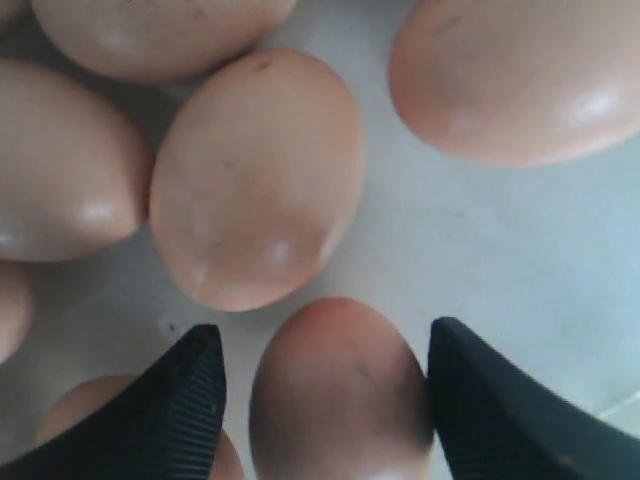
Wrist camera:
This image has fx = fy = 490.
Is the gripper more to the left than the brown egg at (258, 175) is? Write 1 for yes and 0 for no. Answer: 0
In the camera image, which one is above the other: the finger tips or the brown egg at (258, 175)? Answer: the brown egg at (258, 175)
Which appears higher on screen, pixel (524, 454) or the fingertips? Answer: the fingertips
